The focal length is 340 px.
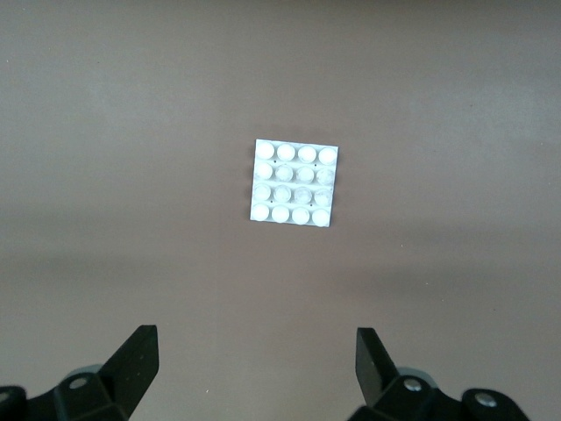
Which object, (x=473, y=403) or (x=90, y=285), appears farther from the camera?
(x=90, y=285)

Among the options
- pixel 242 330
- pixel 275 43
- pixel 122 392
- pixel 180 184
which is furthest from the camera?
pixel 242 330

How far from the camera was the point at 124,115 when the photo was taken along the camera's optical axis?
0.522m

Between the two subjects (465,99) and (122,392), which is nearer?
(122,392)

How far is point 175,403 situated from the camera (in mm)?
602

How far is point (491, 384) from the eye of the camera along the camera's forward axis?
58.6 centimetres

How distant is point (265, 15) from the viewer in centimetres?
49.7

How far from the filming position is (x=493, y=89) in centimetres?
51.0

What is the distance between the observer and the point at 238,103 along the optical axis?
0.519 m

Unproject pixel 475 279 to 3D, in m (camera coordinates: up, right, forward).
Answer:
(-0.112, 0.320, 0.558)

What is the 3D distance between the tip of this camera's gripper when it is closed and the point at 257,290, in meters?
0.410

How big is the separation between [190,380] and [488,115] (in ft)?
2.158

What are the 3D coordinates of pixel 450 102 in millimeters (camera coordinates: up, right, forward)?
(168, 257, 514)

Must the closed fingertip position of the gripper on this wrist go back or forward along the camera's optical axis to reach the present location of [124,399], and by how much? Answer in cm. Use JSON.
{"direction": "back", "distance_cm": 4.5}

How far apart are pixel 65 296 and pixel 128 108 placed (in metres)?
0.334

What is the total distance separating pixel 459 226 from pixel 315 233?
23.4 centimetres

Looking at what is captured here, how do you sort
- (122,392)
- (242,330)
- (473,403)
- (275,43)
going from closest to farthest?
(473,403), (122,392), (275,43), (242,330)

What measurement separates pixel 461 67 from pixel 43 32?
629 mm

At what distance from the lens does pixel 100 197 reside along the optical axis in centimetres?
54.4

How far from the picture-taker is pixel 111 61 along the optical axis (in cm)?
51.0

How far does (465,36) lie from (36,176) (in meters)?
0.698

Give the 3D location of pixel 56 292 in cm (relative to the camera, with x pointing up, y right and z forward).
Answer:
(-13.7, -38.4, 57.0)

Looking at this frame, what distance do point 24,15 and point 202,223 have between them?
40.2 cm

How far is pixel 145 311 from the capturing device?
574mm

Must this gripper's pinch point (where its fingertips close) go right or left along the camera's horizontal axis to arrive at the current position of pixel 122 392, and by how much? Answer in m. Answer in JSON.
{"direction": "left", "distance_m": 0.045}

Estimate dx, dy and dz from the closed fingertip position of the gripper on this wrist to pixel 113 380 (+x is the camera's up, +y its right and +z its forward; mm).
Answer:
(3, -46, -50)

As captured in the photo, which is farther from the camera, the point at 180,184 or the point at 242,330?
the point at 242,330
